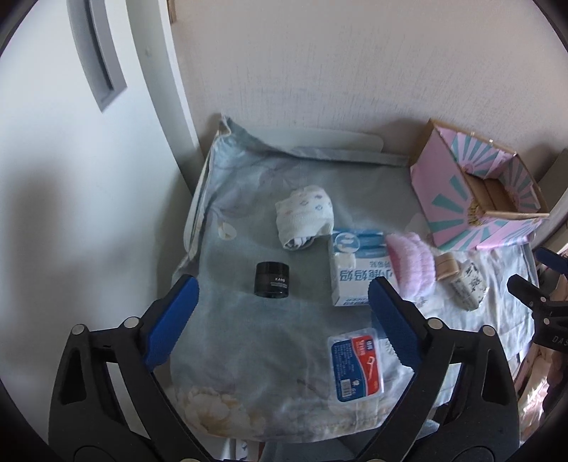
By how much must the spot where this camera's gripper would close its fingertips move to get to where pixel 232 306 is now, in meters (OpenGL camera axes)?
(-0.055, -0.046, -0.087)

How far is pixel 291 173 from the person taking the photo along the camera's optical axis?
0.32 metres

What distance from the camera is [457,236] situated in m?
0.22

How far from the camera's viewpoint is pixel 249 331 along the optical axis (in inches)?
8.09

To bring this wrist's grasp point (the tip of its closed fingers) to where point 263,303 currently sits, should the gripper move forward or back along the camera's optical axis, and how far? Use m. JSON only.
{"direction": "forward", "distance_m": 0.092}

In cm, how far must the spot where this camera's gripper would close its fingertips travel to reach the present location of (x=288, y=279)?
9.2

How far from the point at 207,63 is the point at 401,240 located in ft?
1.04

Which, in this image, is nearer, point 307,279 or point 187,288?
point 187,288

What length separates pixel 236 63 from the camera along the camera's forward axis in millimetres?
200

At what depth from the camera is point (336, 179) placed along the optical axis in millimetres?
316

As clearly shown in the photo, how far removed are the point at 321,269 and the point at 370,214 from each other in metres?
0.11

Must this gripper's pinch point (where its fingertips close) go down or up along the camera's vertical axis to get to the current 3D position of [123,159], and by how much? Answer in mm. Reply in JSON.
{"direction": "up", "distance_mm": 104}

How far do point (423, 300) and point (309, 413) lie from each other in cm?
18.7

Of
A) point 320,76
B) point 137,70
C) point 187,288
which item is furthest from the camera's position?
point 320,76

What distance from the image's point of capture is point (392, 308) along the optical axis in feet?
0.27

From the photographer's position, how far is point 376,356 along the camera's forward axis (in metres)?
0.17

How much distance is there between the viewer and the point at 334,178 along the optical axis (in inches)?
12.41

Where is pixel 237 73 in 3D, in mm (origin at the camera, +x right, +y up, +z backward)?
(-57, 191, -211)

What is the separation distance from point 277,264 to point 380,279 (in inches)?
5.24

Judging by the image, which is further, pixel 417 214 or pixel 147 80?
pixel 417 214

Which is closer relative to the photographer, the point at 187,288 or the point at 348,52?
the point at 187,288

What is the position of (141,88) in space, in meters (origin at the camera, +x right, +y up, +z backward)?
(-0.155, 0.154, -0.160)

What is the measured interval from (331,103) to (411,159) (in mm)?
173

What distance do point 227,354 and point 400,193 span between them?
32.9 cm

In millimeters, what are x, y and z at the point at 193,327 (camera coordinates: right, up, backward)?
(-95, -102, -198)

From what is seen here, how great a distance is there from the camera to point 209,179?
0.27m

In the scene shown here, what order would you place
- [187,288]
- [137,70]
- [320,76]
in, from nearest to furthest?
[187,288]
[137,70]
[320,76]
